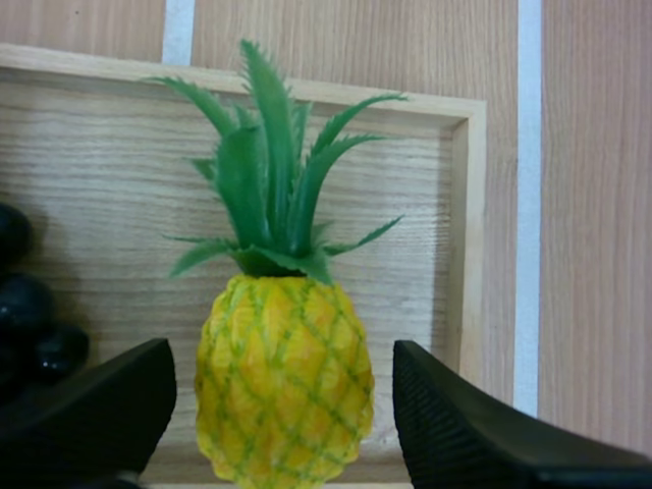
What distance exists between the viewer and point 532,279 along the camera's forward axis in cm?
18.4

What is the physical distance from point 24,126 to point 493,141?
19.9 cm

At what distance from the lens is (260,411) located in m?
0.103

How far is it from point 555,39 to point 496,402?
0.192m

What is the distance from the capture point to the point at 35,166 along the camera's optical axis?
153mm

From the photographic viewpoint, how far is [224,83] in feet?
0.485

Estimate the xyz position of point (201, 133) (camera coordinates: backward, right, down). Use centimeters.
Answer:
(-16.1, -5.2, -4.7)

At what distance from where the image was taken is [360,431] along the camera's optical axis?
11.6cm

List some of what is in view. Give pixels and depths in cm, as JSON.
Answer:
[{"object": "pineapple", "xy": [283, 382], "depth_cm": 10.4}]

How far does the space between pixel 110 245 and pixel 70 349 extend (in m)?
0.041

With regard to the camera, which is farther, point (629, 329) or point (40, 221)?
point (629, 329)

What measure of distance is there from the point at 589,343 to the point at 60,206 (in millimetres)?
240

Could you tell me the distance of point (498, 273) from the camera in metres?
0.183

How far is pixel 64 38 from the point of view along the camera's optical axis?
0.541ft

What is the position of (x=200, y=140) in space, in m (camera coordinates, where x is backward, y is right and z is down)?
(-0.161, -0.052, -0.044)

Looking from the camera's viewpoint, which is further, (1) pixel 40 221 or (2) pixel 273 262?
(1) pixel 40 221

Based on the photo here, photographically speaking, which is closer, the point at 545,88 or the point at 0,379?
the point at 0,379

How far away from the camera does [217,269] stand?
0.520ft
